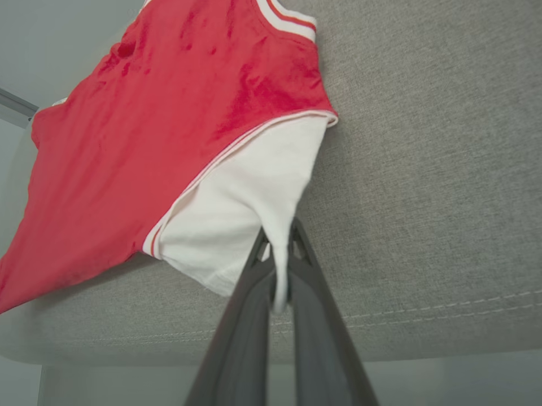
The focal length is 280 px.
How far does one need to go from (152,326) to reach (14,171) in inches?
20.02

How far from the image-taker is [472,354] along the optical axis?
0.453 feet

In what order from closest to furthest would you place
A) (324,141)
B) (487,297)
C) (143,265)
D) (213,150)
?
(487,297), (324,141), (213,150), (143,265)

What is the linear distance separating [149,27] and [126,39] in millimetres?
41

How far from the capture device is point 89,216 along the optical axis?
0.274 m

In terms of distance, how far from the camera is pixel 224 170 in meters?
0.160

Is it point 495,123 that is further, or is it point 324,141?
point 324,141

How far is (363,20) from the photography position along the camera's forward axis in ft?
0.600

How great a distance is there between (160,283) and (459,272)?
0.211 meters

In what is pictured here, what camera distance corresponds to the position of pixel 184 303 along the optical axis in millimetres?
219

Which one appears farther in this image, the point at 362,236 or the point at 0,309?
the point at 0,309

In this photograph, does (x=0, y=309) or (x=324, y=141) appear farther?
(x=0, y=309)

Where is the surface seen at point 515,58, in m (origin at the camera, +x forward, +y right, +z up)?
(0.136, 0.124, 0.074)

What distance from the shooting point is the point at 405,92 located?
159mm

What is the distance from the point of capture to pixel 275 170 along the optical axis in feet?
0.480

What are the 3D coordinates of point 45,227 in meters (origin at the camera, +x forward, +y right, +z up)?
(0.320, -0.265, -0.029)

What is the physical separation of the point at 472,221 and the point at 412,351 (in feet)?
0.251

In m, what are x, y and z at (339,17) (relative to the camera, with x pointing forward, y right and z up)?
(0.193, 0.048, 0.131)

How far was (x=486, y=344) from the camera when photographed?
13.5 centimetres

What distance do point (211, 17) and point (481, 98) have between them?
0.760 ft

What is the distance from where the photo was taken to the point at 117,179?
267mm

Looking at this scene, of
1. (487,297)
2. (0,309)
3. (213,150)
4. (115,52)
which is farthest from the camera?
(115,52)
